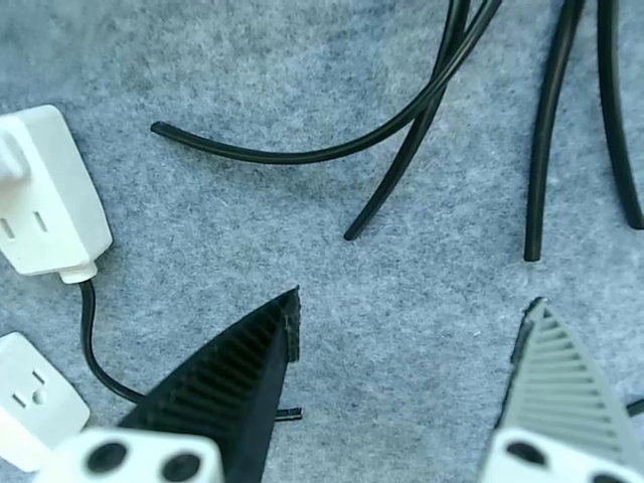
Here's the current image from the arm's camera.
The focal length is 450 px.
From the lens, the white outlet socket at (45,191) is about 14.2 cm away.
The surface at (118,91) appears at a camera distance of 14.8 cm.
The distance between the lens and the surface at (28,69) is 14.7 cm.
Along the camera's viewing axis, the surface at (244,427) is 8.6 cm out.
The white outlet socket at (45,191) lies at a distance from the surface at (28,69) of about 4.1 cm.
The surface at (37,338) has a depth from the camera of 18.8 cm.
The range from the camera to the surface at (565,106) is 14.1 cm.
